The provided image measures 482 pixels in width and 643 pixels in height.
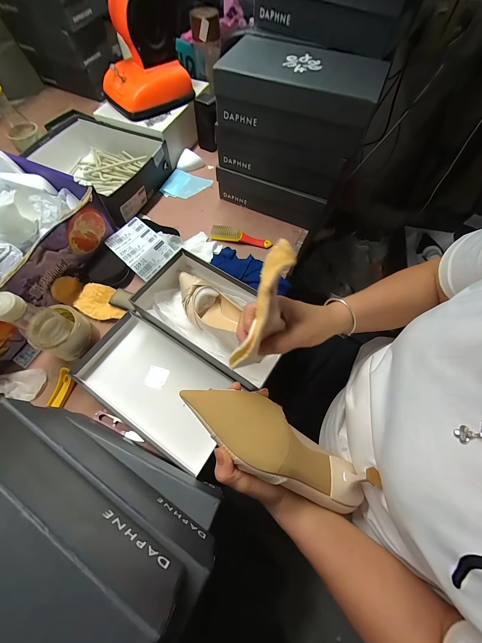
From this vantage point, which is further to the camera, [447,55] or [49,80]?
[49,80]

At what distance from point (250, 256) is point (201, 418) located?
1.403 ft

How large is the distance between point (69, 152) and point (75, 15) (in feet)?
1.153

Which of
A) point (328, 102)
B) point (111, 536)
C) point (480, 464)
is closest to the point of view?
point (480, 464)

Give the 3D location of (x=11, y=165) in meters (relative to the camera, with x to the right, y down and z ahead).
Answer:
(-0.486, -0.331, 0.511)

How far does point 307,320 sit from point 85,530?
275 mm

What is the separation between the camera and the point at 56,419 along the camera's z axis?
1.098 ft

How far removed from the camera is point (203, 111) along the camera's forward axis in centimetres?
69.2

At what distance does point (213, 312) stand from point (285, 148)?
1.249 ft

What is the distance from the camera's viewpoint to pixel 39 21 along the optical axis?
27.89 inches

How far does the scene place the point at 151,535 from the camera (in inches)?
9.06

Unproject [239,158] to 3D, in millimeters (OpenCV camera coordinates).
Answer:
(-3, -383, 568)

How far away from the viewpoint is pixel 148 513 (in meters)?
0.258

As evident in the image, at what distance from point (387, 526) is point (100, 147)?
106.3cm

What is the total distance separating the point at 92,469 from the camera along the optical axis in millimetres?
267

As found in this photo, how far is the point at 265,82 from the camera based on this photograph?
421mm

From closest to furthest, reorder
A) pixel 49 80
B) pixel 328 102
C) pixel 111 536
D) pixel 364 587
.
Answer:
1. pixel 111 536
2. pixel 364 587
3. pixel 328 102
4. pixel 49 80

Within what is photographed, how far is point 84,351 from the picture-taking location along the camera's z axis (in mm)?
490

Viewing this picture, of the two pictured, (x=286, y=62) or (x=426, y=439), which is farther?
(x=286, y=62)

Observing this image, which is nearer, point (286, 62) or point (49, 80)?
point (286, 62)

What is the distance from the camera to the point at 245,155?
1.824 ft

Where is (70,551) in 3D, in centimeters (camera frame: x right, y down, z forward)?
(-11.2, 15.1, 15.9)

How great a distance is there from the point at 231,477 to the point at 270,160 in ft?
1.971
